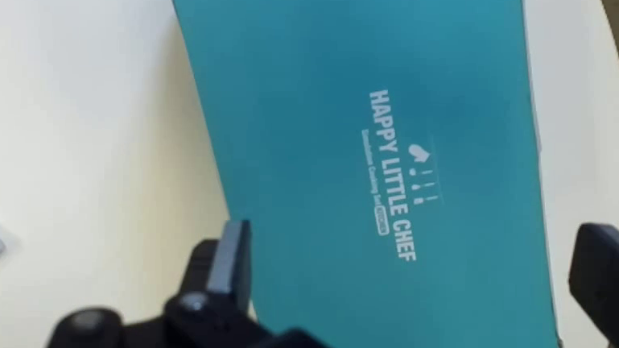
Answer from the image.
Give me the range from the camera to the spot at column 332, row 229.
30.6cm.
Let me know the depth of the spot at column 489, row 219.
30.8cm.
How far does the spot at column 546, row 107 sit from the spot at column 489, row 219?
22.0cm.
